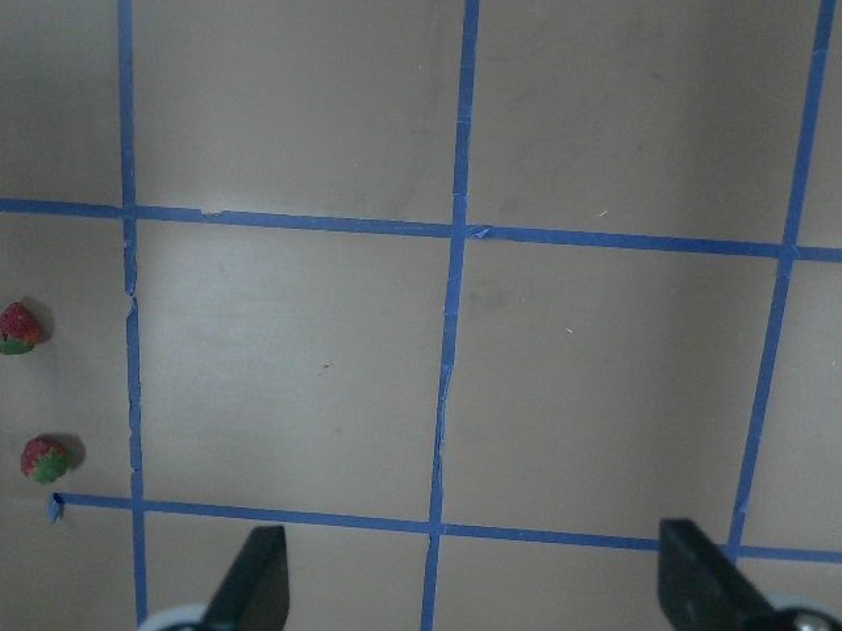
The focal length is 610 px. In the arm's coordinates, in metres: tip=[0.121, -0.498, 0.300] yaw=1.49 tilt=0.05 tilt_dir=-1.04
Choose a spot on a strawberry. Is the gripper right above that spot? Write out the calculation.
Strawberry: at (21, 334)
Where the gripper would land: (458, 341)
Error right in the image ≈ -0.324 m
Error up in the image ≈ 0.015 m
Image right, in the arm's axes = (cos(yaw), sin(yaw)) = (cos(1.49), sin(1.49)) = (0.081, 0.997)
Image up, in the arm's axes = (-sin(yaw), cos(yaw)) = (-0.997, 0.081)
Move = error right × image right + error up × image up = -0.324 × (0.081, 0.997) + 0.015 × (-0.997, 0.081) = (-0.041, -0.322) m
Target = tip + move = (0.121, -0.498) + (-0.041, -0.322) = (0.080, -0.820) m
Length of the move = √((-0.041)² + (-0.322)²) = 0.325 m
Lined up (within 0.02 m)? 0.325 ≥ 0.02, so no
